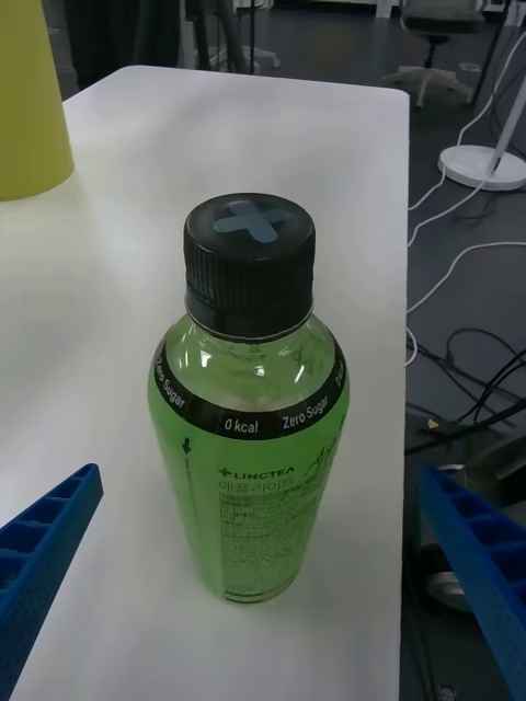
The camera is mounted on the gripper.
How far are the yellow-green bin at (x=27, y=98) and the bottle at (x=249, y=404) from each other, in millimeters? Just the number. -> 518
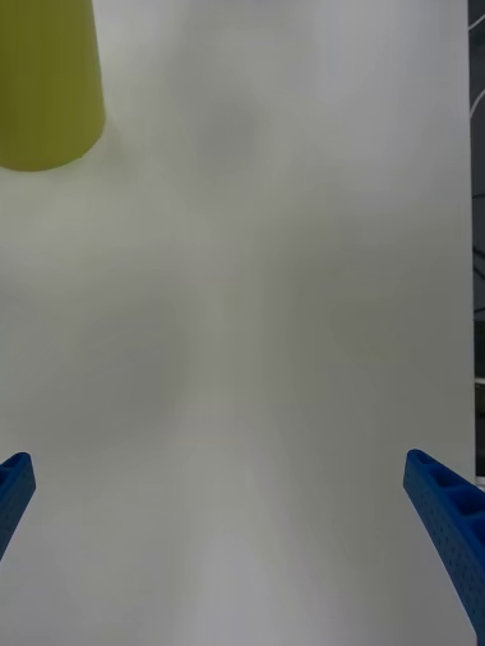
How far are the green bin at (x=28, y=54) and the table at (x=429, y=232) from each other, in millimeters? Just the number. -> 430
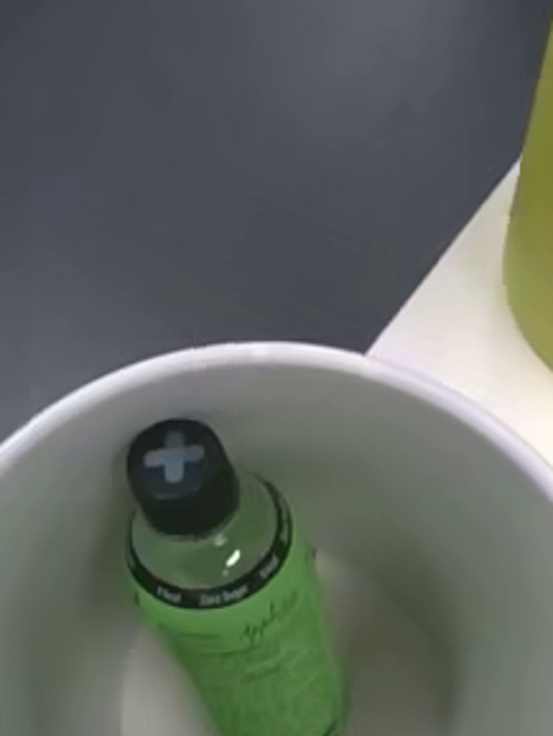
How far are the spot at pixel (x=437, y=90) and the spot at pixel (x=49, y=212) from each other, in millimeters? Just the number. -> 567
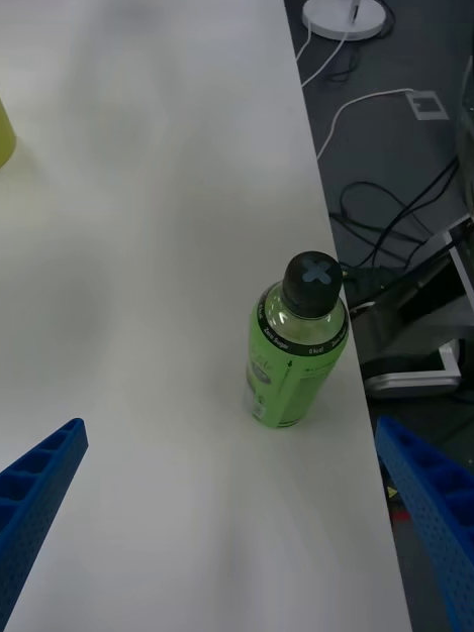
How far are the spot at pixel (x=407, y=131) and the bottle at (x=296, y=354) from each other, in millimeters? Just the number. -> 1863
